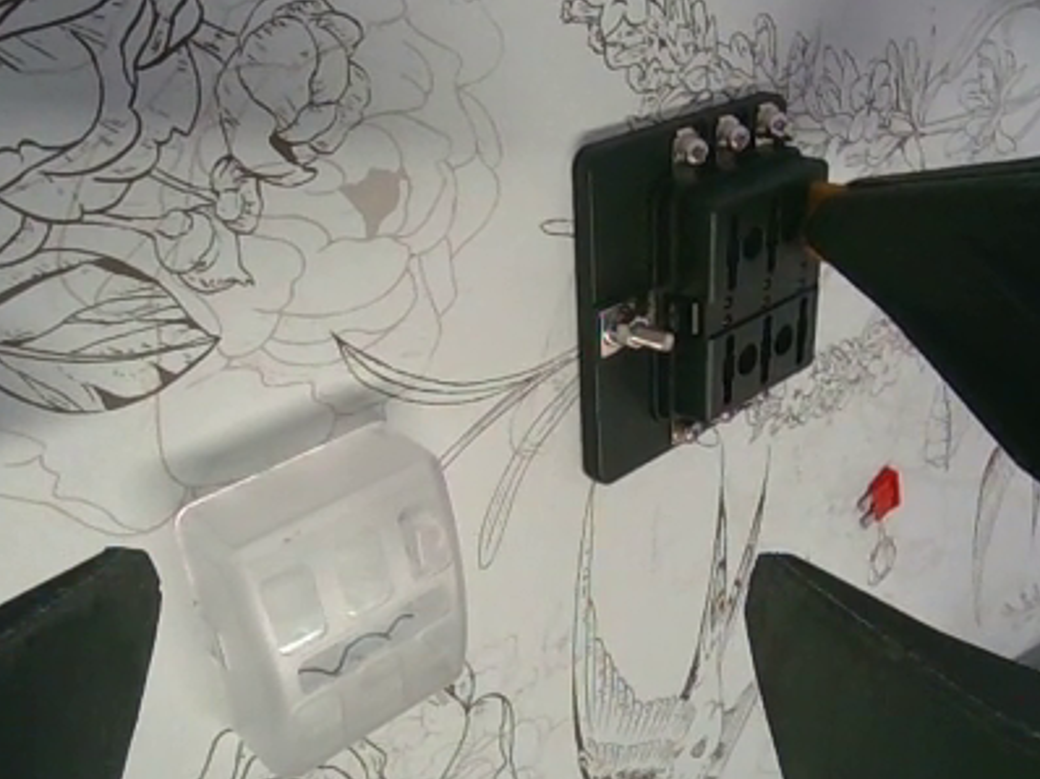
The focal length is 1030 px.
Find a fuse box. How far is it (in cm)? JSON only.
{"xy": [696, 299], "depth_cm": 23.8}
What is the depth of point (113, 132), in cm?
15.9
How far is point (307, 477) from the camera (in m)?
0.20
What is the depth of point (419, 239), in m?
0.20
